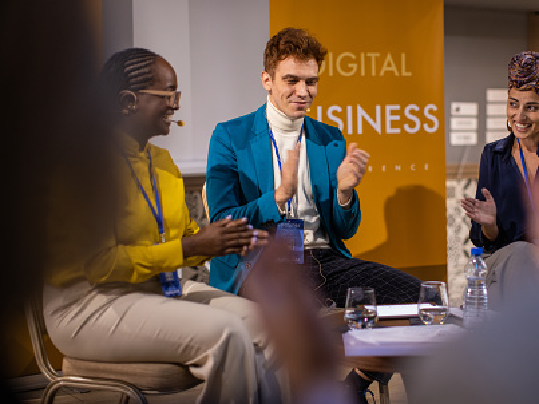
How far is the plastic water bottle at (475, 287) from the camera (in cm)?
226.9
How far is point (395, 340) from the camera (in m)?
1.882
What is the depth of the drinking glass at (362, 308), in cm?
211.9
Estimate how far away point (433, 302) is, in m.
2.170
